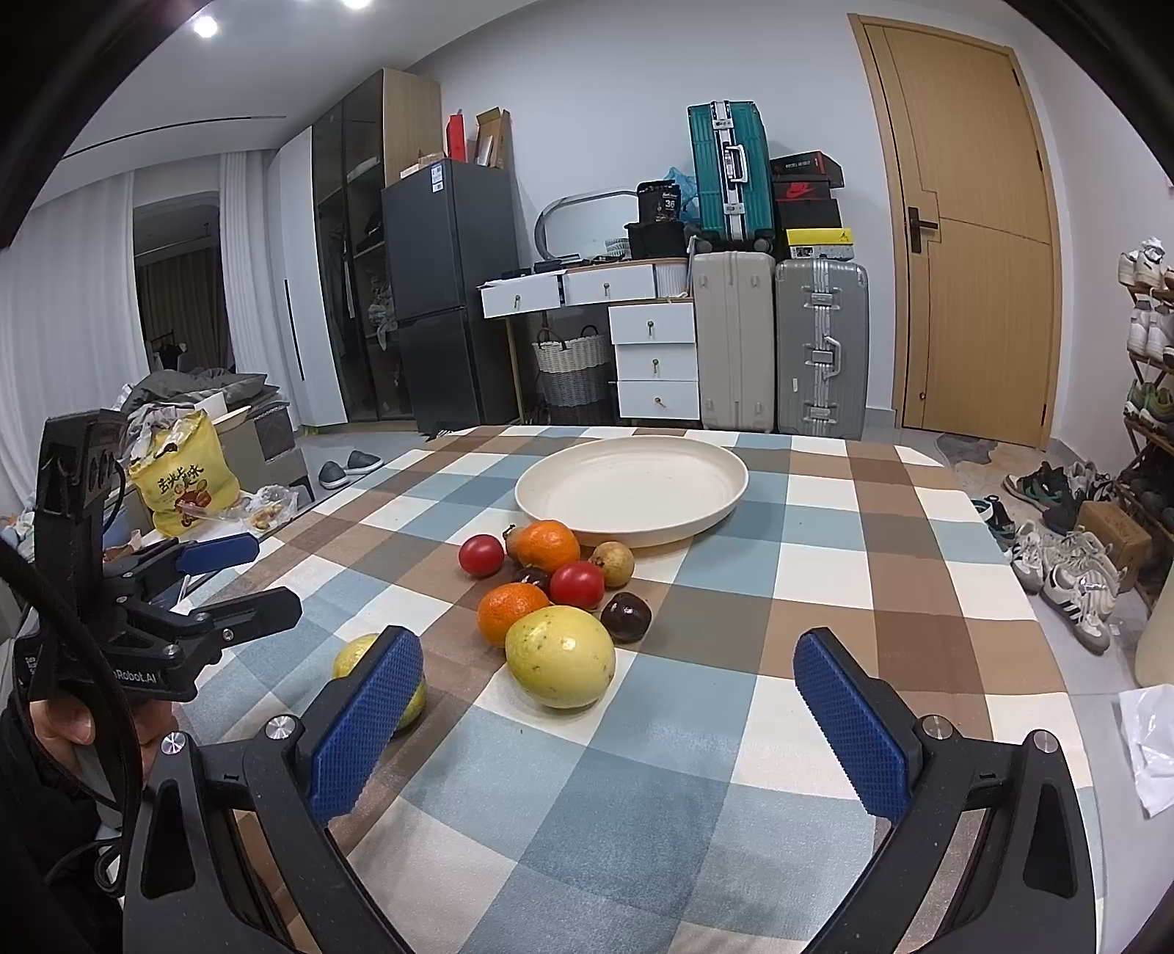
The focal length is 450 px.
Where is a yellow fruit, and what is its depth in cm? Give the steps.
Location: (560, 654)
Edges: (506, 657), (615, 657)
Size in the image = 615 - 506 = 109 px
Physical size ~ 4.8 cm
Depth = focal length * physical size / size in the image = 450 * 4.8 / 109 = 19.8 cm
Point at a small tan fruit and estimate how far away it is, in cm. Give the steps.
Location: (613, 558)
Edges: (602, 543), (627, 582)
Size in the image = sqrt((627 - 602)**2 + (582 - 543)**2) = 46 px
Physical size ~ 2.9 cm
Depth = focal length * physical size / size in the image = 450 * 2.9 / 46 = 28.4 cm
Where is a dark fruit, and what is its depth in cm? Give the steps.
Location: (625, 617)
Edges: (610, 601), (643, 635)
Size in the image = sqrt((643 - 610)**2 + (635 - 601)**2) = 47 px
Physical size ~ 2.6 cm
Depth = focal length * physical size / size in the image = 450 * 2.6 / 47 = 24.9 cm
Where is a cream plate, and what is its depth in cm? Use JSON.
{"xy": [637, 492], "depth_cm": 40.2}
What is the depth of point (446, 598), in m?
0.29
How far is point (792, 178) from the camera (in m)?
1.27
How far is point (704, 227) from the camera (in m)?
1.43
